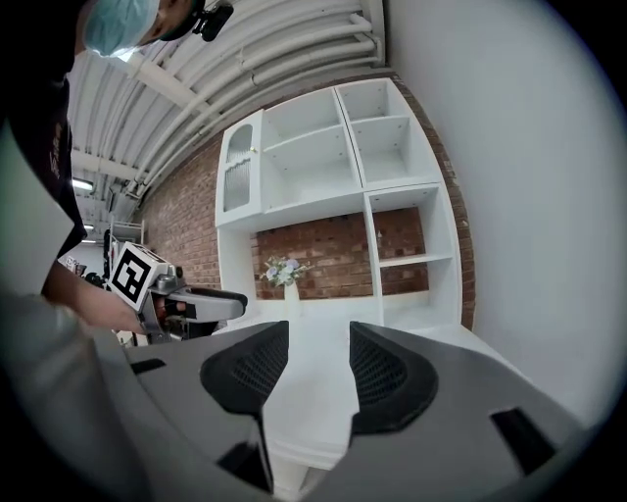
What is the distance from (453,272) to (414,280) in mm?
318

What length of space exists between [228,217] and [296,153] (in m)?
0.459

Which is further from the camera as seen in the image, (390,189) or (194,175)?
(194,175)

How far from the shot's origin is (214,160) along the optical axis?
1207mm

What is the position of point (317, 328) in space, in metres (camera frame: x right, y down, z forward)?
(0.011, 0.337, 0.591)

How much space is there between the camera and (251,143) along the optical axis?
2.061 ft

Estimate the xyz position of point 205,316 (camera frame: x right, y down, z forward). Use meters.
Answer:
(-0.135, 0.081, 0.149)

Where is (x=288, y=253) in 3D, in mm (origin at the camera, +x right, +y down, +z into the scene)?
(-166, 19, 906)

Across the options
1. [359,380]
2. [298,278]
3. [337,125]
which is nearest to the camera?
[359,380]

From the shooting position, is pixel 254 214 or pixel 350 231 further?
pixel 350 231

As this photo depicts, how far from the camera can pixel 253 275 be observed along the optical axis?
2.954ft

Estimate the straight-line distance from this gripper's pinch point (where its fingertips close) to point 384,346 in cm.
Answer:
6.2

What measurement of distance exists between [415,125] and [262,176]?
2.284 feet

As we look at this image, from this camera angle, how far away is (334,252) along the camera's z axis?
82.1 centimetres

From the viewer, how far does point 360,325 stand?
89 mm

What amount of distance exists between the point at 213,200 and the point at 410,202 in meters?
1.495

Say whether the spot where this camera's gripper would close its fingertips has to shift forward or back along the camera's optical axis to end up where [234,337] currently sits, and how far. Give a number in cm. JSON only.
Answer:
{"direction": "back", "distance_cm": 4.8}

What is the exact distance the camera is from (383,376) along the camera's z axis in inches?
2.23

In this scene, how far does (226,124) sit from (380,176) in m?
1.747

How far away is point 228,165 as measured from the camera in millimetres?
671

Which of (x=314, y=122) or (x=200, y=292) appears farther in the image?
(x=314, y=122)

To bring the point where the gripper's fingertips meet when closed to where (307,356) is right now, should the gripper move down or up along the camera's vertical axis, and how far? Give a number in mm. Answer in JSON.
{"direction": "down", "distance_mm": 275}

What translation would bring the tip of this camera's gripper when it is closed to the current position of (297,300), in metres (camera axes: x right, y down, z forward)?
(-0.087, 0.208, 0.639)

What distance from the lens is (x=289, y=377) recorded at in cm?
30.8

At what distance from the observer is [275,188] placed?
2.355 ft

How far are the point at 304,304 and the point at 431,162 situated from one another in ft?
2.857

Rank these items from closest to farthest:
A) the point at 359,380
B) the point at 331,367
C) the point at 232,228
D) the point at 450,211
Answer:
the point at 359,380 → the point at 331,367 → the point at 450,211 → the point at 232,228
